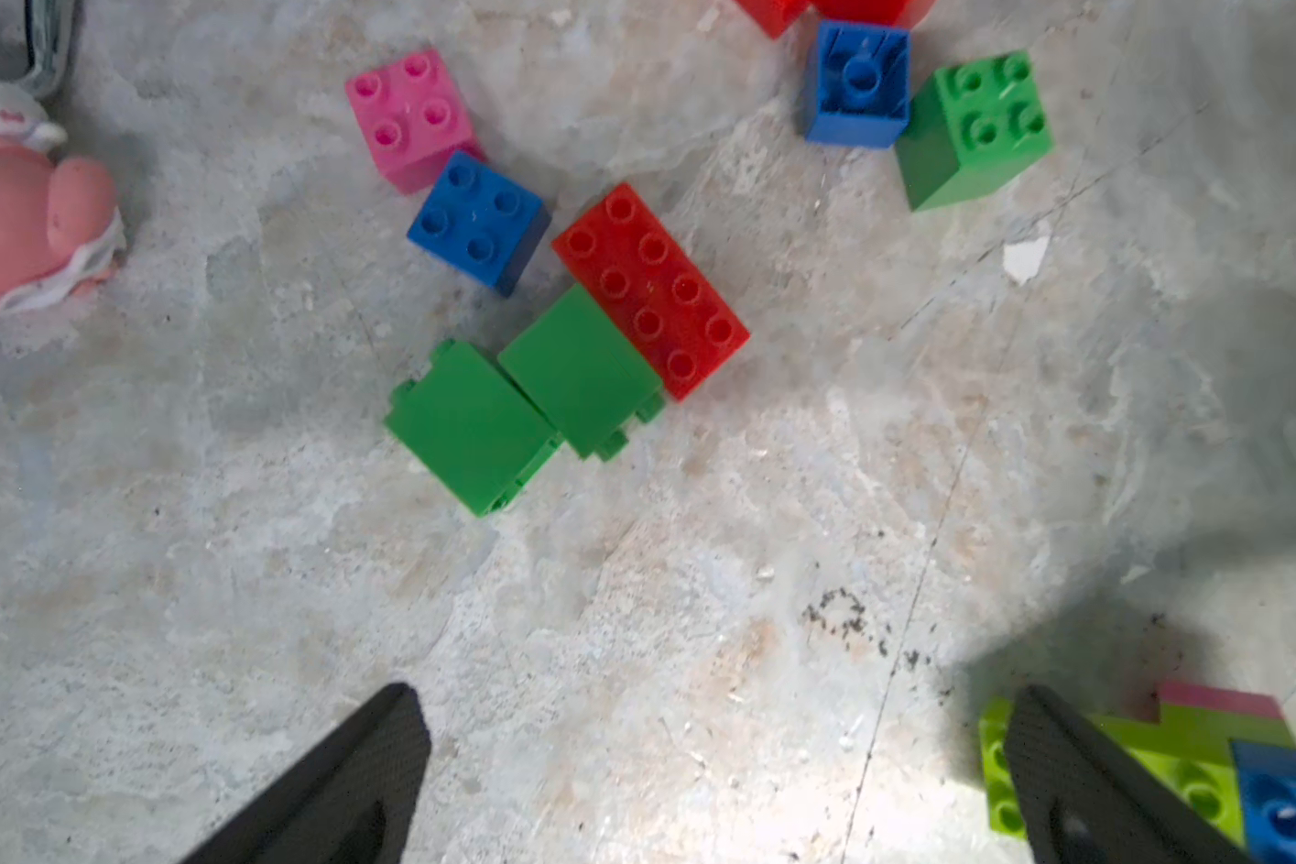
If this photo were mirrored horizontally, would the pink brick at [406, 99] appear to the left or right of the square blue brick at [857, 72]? Right.
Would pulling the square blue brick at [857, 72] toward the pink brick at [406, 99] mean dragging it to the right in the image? No.
